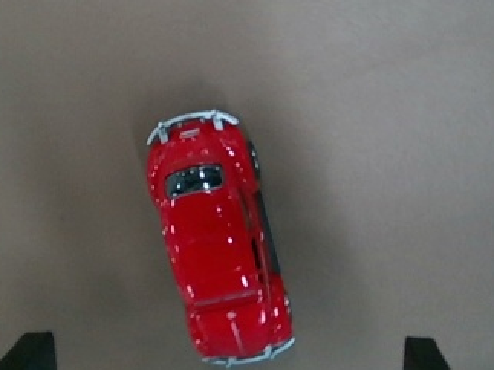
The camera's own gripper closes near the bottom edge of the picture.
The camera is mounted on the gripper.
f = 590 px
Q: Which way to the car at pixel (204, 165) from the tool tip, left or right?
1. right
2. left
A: 2
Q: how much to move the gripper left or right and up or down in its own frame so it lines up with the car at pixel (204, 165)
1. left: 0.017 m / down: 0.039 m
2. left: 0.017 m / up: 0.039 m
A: 2
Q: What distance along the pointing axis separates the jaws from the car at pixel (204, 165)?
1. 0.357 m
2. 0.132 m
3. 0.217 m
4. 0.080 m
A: 4
